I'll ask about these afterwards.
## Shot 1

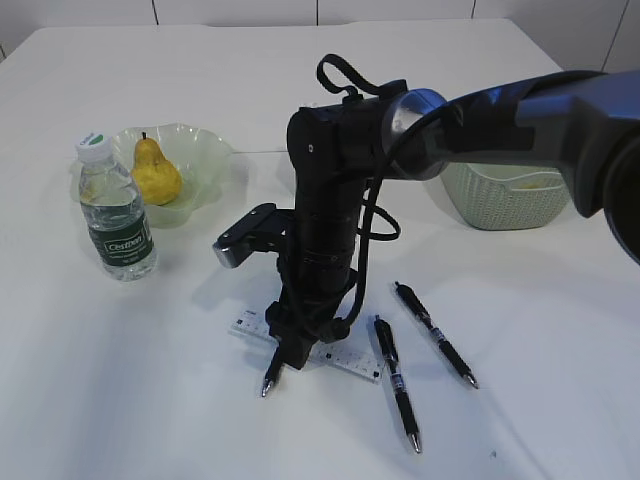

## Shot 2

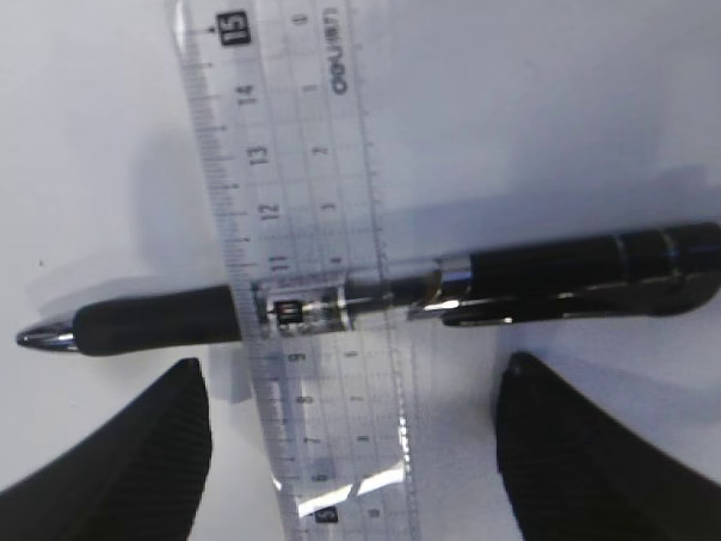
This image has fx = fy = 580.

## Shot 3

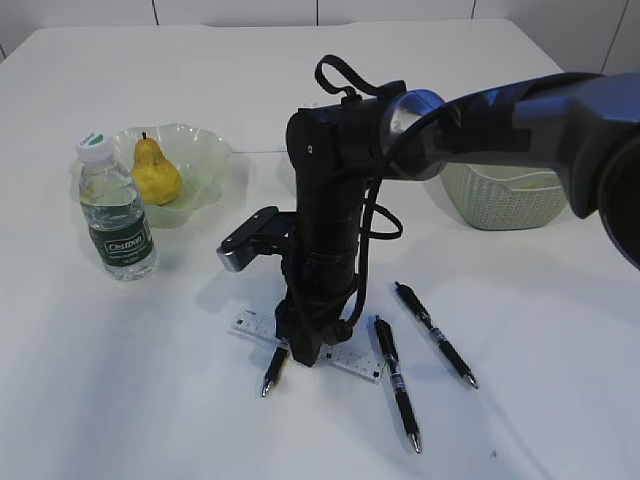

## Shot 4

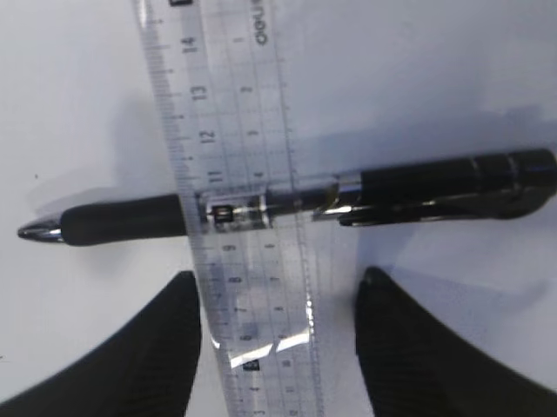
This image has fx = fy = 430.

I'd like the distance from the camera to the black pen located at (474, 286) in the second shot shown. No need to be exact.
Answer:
Roughly 11 cm.
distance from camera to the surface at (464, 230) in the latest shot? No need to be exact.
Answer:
Roughly 11 cm.
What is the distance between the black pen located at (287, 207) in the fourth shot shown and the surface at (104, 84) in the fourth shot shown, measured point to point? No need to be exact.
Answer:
Roughly 6 cm.
